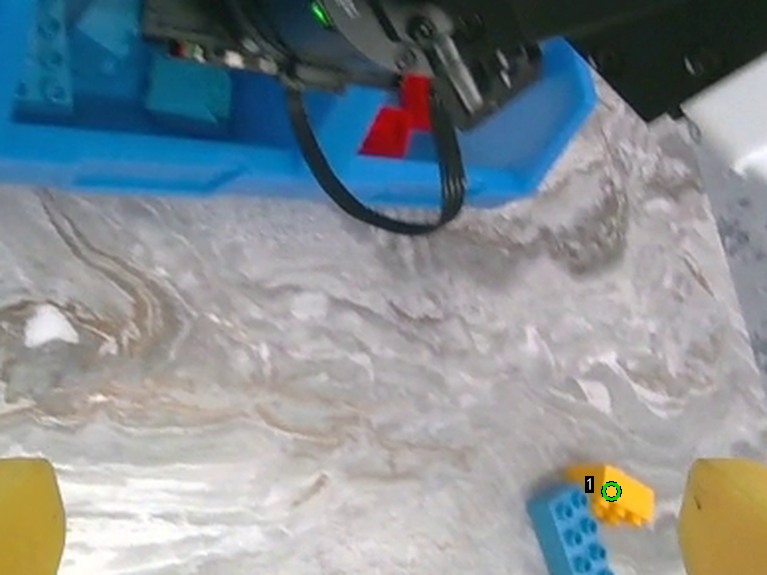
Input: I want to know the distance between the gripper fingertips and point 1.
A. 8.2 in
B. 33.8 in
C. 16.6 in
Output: C.
